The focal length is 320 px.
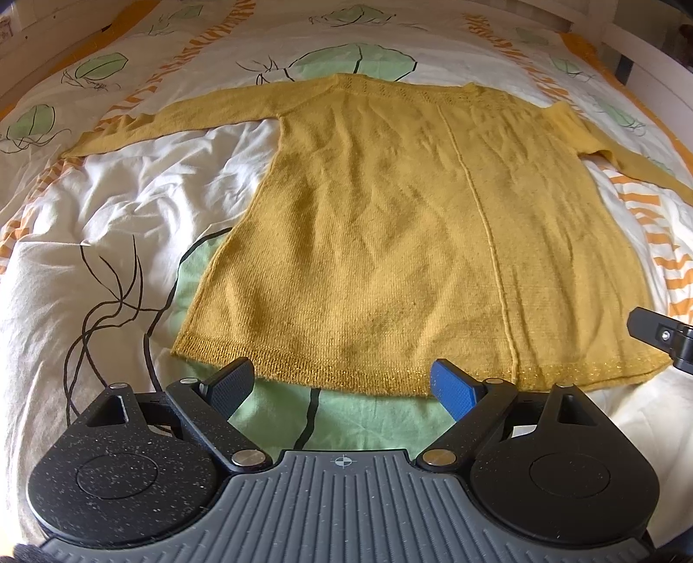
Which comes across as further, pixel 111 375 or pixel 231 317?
pixel 231 317

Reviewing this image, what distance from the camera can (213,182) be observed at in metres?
0.311

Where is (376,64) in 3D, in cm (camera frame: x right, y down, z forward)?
(6.7, -41.6, 48.8)

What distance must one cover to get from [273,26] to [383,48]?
1.202ft

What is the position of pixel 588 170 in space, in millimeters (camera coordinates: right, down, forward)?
(356, -172, 337)

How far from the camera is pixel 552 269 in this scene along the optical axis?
0.246 m

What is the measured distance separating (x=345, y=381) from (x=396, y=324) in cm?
5.7

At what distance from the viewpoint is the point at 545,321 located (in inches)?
8.69

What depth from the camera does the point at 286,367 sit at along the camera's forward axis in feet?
0.638

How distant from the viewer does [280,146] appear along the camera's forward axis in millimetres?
340

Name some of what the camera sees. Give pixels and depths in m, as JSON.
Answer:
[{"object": "bed", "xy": [108, 208], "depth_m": 0.283}, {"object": "sweater", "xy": [390, 225], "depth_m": 0.274}]

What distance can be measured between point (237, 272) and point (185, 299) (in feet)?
0.157

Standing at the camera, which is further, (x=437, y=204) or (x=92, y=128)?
(x=92, y=128)

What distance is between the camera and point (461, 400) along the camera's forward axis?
106 mm

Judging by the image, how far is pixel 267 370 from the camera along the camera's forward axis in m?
0.190

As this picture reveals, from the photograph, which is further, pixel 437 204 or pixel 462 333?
pixel 437 204

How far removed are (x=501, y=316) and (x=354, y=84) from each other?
40.4cm

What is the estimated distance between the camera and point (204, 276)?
23.7cm
